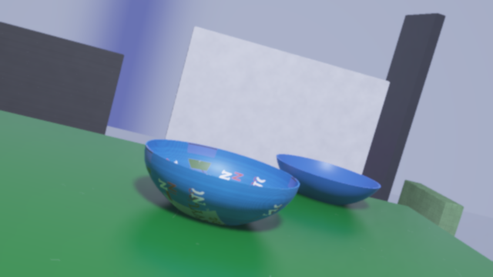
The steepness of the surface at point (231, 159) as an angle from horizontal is 80°.
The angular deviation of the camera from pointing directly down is 83°.
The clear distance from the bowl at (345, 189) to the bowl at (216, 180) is 5.5 inches.
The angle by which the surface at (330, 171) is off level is 58°.
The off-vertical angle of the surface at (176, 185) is 28°.
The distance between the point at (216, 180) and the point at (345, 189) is 13.4 inches.
